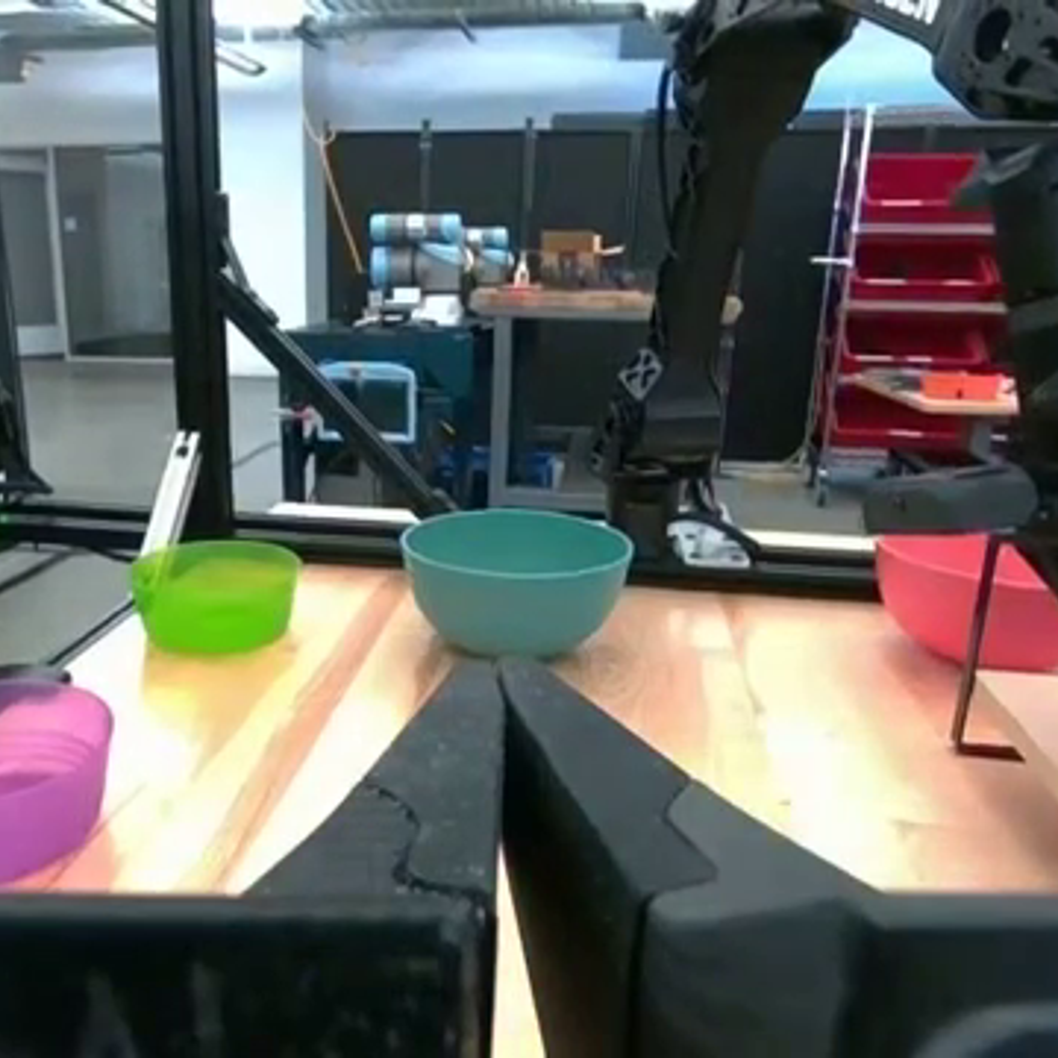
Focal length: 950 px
Suppose another picture is butted against this photo's right edge. Is the green bowl seen at (210, 589) nearer that shared border than the opposite edge?

no

If an object sitting exactly at the photo's centre swapped places with the green bowl seen at (210, 589), which way would that object move, right or left?

left

